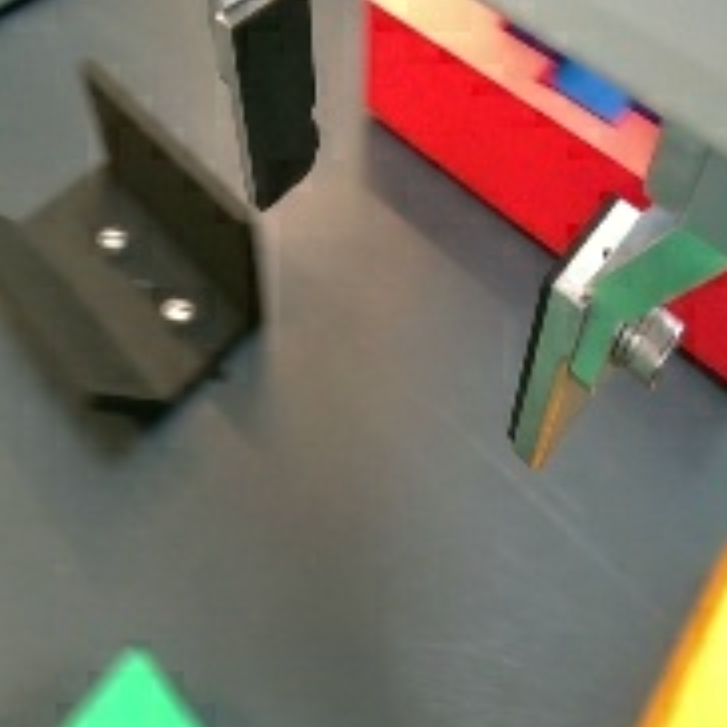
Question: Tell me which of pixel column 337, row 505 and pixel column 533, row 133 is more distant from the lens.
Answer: Pixel column 533, row 133 sits farther back.

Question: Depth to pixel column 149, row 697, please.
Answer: It's 18.3 cm away.

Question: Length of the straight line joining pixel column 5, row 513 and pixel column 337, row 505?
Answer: 13.2 cm or so.

